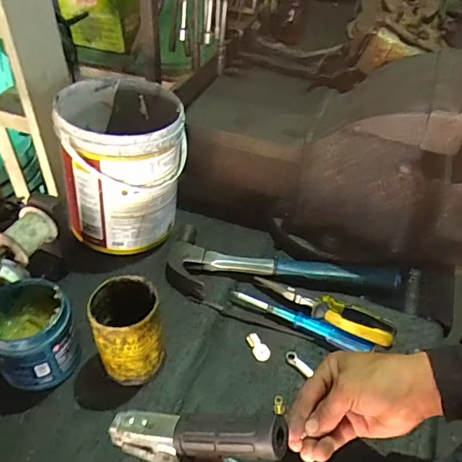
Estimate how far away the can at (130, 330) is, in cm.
53.1
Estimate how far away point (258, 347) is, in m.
0.591
